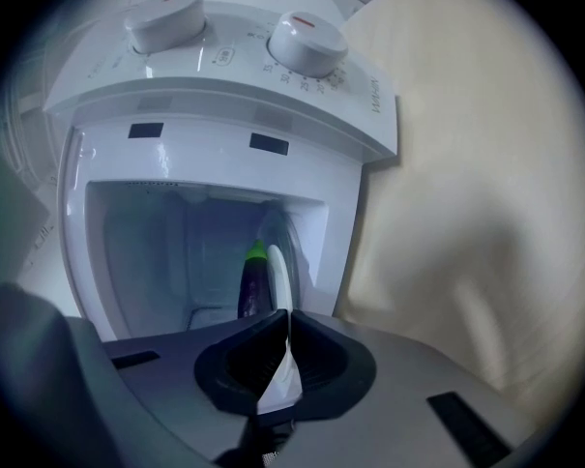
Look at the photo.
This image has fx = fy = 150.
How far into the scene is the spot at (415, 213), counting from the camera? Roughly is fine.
0.09 m.
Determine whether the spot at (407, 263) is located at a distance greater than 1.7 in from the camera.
Yes.
